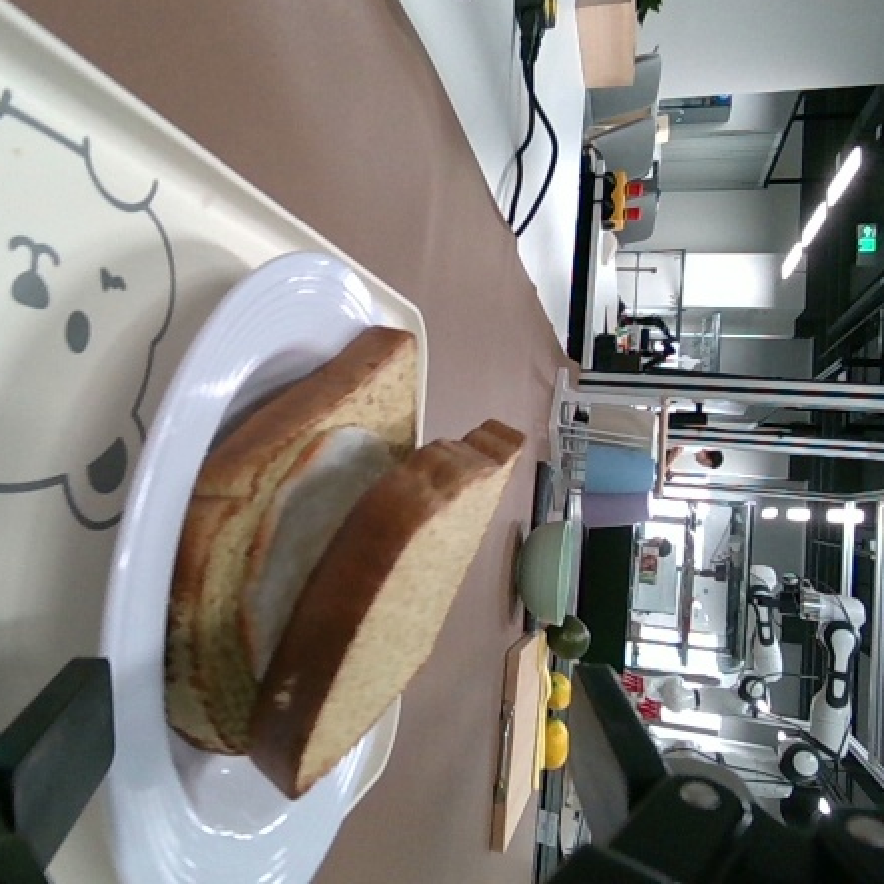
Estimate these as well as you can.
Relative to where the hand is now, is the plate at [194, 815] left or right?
left

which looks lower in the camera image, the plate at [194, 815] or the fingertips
the plate at [194, 815]

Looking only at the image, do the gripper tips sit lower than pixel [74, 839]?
no

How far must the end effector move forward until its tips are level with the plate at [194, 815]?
4.6cm

